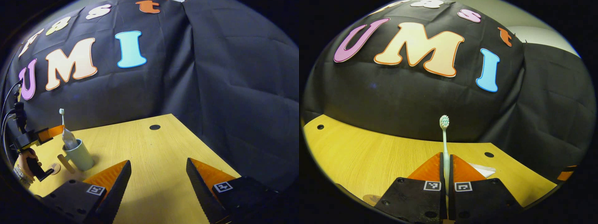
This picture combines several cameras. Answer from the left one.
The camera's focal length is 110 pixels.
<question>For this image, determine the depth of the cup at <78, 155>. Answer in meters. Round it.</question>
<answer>0.26 m</answer>
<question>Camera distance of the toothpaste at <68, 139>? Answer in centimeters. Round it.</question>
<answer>25 cm</answer>
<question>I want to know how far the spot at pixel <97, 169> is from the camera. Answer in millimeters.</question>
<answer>282 mm</answer>
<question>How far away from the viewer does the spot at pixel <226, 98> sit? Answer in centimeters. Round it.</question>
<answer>51 cm</answer>
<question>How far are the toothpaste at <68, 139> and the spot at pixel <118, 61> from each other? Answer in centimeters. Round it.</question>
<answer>54 cm</answer>
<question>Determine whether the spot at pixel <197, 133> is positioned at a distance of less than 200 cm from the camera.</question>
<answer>yes</answer>
